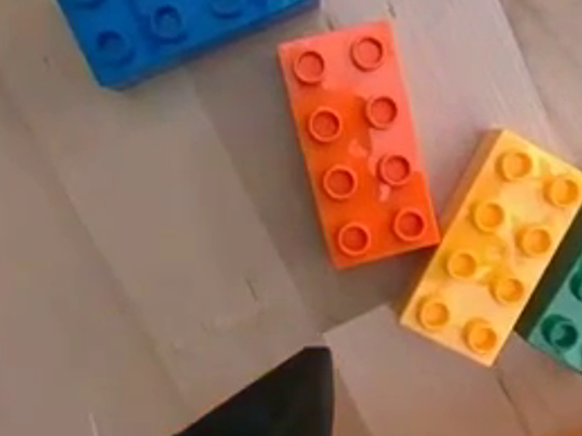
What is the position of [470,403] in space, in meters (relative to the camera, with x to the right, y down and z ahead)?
(0.059, 0.061, 0.229)

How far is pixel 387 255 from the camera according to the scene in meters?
0.205

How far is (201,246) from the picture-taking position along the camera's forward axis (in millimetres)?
227

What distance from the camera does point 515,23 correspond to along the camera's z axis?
0.714 feet

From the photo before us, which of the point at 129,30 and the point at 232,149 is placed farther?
the point at 232,149

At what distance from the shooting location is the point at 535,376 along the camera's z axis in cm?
22.8

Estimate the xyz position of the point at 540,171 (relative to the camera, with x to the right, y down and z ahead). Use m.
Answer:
(0.072, -0.013, 0.202)

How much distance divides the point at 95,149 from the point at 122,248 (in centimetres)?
3.0

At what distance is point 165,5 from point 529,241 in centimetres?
11.7

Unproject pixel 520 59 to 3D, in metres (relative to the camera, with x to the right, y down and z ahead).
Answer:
(0.070, -0.049, 0.219)

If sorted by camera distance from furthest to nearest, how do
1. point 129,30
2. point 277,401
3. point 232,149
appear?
point 232,149 > point 129,30 > point 277,401

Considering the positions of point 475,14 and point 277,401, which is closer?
point 277,401

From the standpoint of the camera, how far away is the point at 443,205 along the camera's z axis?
223 millimetres

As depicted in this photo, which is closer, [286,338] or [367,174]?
[367,174]

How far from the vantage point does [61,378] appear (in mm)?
232

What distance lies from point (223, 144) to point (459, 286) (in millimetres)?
81

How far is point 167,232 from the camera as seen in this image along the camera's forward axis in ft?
0.745

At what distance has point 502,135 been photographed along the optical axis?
20.3cm

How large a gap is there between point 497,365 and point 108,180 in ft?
0.435

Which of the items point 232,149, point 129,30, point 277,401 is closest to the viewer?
point 277,401

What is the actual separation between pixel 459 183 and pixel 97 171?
0.351 feet

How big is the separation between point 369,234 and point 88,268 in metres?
0.086

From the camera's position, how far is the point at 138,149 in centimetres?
22.5
